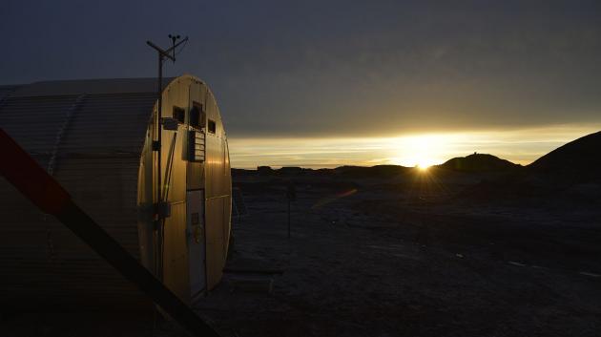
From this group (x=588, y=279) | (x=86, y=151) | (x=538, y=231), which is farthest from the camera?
(x=538, y=231)

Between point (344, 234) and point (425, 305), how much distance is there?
14190mm

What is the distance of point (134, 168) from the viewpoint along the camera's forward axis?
877cm

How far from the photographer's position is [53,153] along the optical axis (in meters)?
9.00

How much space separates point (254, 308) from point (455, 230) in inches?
847

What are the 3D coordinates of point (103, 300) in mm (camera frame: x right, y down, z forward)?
(-3851, 2573, 9062)

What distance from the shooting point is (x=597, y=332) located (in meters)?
10.8

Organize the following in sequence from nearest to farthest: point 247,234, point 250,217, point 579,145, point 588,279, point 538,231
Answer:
point 588,279
point 247,234
point 538,231
point 250,217
point 579,145

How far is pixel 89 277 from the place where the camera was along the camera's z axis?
350 inches

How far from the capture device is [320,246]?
21719 millimetres

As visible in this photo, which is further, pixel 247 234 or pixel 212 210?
pixel 247 234

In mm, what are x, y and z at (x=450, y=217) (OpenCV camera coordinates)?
(12488, 4044, 38531)

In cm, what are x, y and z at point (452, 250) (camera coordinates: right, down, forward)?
(730, 394, 2225)

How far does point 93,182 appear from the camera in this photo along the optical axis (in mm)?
8781

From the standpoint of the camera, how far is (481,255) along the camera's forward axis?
21.0 meters

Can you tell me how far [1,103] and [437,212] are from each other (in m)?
38.1

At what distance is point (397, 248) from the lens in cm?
2195

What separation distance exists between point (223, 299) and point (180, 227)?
9.08 ft

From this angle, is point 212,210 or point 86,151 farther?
point 212,210

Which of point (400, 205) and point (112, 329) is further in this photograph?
point (400, 205)

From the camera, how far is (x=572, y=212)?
4181 cm

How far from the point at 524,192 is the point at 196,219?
167ft

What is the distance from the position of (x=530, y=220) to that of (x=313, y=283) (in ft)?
95.6
